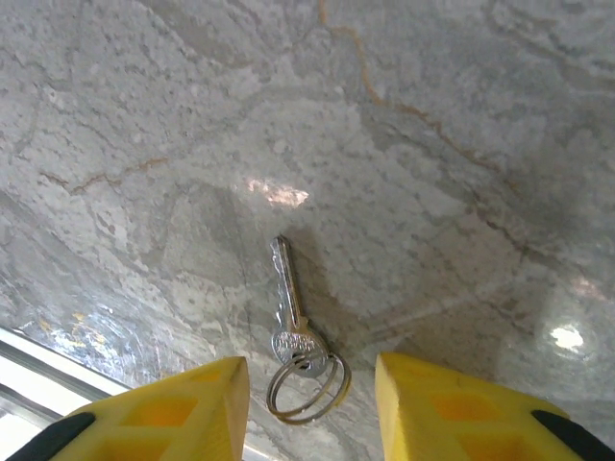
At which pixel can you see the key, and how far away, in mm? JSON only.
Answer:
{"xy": [291, 307], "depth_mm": 94}

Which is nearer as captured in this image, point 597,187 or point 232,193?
point 597,187

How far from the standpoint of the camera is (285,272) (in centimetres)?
9.1

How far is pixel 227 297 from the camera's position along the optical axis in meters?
0.102

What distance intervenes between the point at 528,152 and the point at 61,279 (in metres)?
0.138

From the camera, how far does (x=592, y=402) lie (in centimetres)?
7.9

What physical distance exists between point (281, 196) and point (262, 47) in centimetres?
3.1

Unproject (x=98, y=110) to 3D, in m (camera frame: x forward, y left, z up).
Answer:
(0.093, 0.053, 0.030)

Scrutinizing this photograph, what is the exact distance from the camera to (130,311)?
0.388ft

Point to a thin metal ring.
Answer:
[307,384]

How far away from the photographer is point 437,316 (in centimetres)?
8.3

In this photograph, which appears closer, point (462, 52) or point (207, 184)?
point (462, 52)

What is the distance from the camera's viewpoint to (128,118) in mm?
91

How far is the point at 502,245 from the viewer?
0.073 meters

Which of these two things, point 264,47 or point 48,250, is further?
point 48,250

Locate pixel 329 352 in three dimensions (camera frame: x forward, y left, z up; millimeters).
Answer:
(96, -5, -31)

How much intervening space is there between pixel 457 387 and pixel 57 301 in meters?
0.130

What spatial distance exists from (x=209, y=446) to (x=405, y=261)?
0.167 feet

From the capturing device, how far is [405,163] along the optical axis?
73 millimetres
